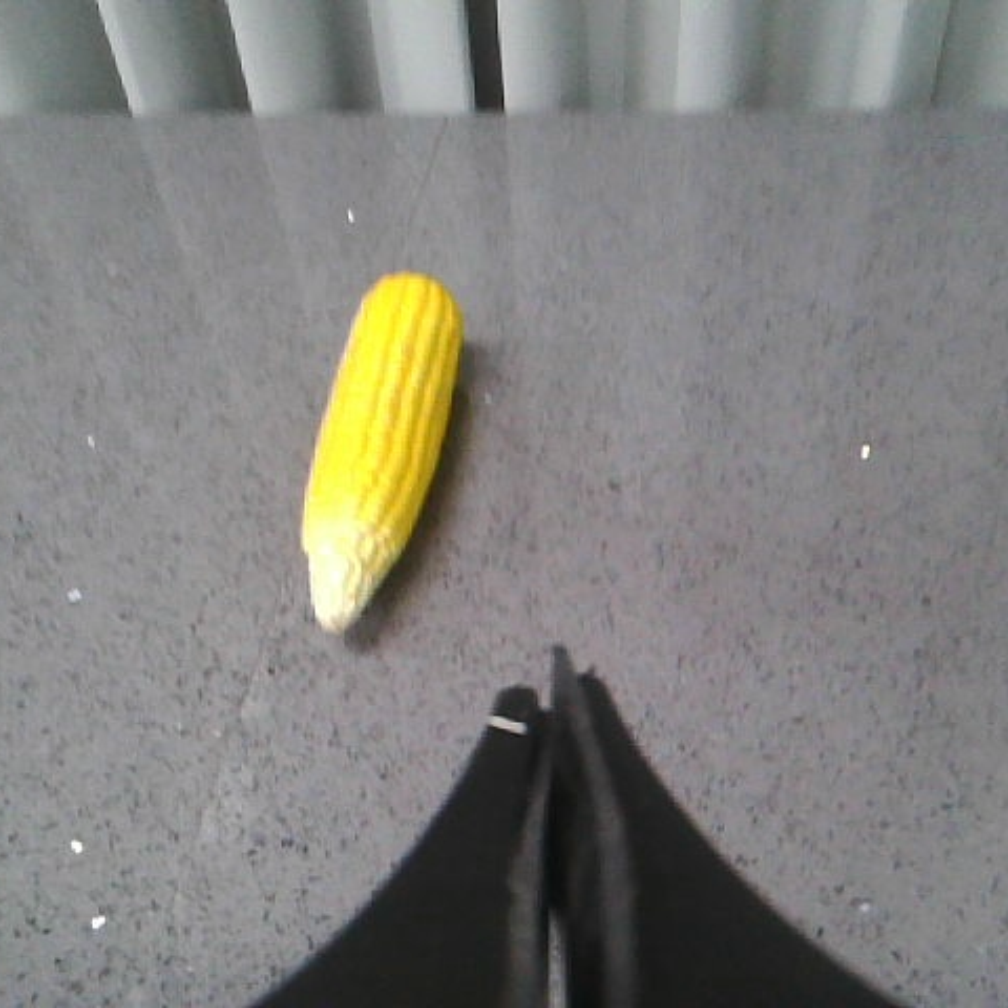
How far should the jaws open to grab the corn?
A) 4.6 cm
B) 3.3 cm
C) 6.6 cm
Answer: A)
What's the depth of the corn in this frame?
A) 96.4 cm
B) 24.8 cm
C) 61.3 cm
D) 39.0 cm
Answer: D)
